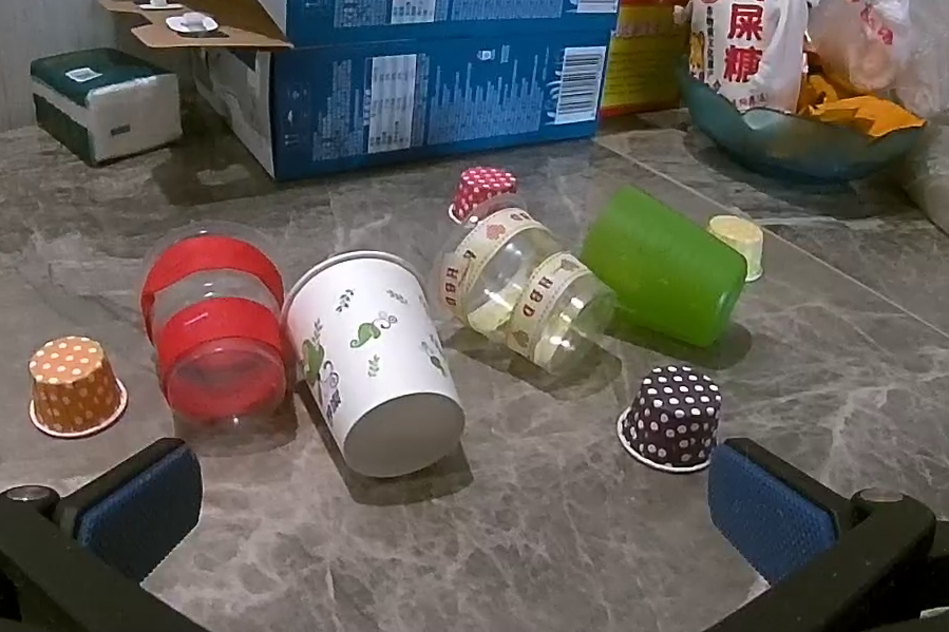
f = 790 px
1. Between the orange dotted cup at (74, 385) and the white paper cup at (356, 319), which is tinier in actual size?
the orange dotted cup
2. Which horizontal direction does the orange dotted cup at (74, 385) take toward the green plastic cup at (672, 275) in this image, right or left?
right
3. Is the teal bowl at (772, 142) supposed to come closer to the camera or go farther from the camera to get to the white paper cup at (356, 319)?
closer
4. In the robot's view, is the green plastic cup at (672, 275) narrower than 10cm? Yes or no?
yes
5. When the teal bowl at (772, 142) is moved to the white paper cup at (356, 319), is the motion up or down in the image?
down
